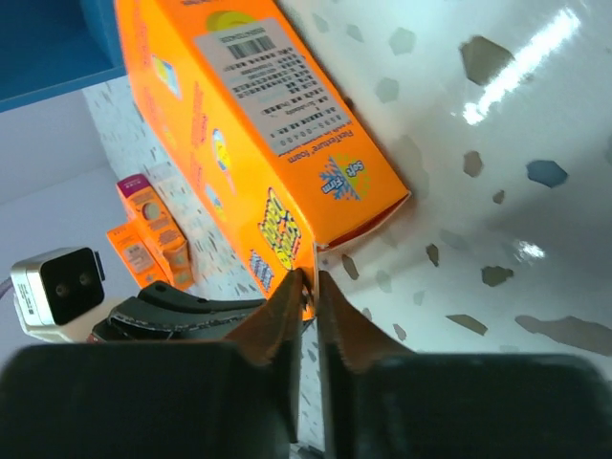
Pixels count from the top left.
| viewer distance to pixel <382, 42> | 5 inches |
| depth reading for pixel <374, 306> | 8 inches |
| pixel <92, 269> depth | 10 inches |
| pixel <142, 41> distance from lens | 6 inches |
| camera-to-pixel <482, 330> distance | 6 inches |
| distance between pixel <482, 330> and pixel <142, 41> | 7 inches |
